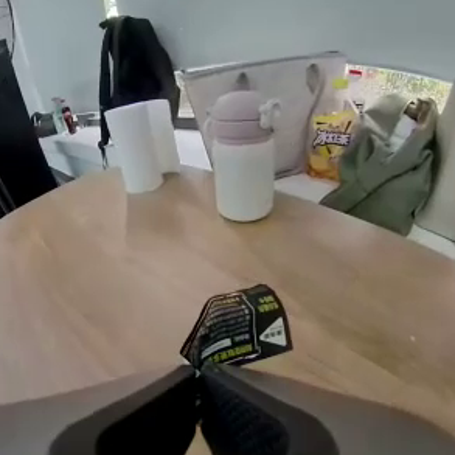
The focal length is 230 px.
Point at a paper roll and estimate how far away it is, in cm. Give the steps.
Pixel: (142, 146)
Edge pixels: (135, 102), (156, 187)
Span in pixels = √((156 - 135)² + (187 - 102)²) = 88 px
Actual span ≈ 13.1 cm
Distance from the camera = focal length · actual span / span in pixels = 230 · 13.1 / 88 = 34.2 cm
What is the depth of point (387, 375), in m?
0.12
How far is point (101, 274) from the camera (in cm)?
23.5
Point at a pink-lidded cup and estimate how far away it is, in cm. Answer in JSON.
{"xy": [239, 168], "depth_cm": 22.7}
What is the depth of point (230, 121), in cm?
20.1
